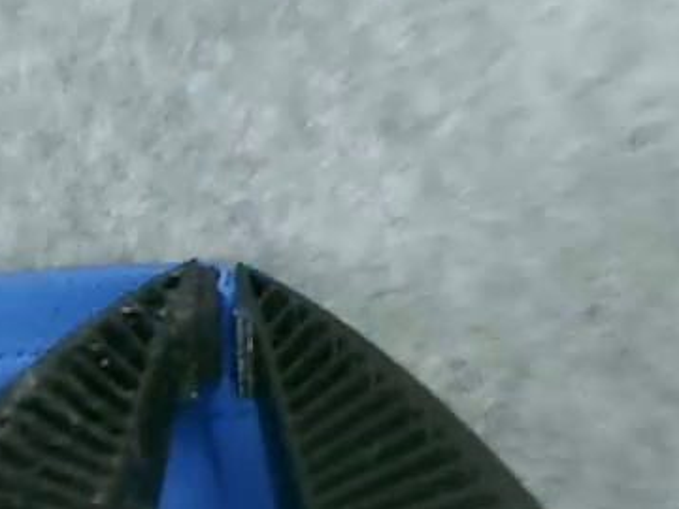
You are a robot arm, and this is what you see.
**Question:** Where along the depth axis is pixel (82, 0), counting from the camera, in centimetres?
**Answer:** 13.6 cm

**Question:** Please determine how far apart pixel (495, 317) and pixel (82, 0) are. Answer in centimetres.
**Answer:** 9.2 cm

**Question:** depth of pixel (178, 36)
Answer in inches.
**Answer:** 5.5 in

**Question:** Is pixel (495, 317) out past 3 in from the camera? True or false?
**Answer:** true

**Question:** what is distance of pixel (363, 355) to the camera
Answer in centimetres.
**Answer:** 11.3 cm

